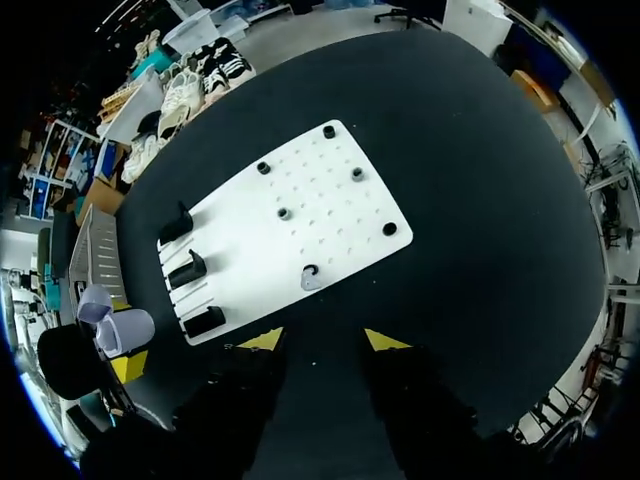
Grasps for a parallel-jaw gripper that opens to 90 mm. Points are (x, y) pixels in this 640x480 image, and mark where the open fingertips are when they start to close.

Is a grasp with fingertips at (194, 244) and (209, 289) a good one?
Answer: Yes

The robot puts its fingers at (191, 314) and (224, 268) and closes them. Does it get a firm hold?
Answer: No

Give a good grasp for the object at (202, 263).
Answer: [[188, 257], [199, 289]]

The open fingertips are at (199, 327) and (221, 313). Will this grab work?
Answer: No

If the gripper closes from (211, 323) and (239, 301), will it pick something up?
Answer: No

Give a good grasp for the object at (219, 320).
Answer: [[202, 303], [217, 337]]

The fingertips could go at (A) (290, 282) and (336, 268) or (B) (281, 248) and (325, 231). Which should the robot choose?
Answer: A

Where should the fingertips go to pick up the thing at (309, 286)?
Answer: [[295, 281], [331, 271]]

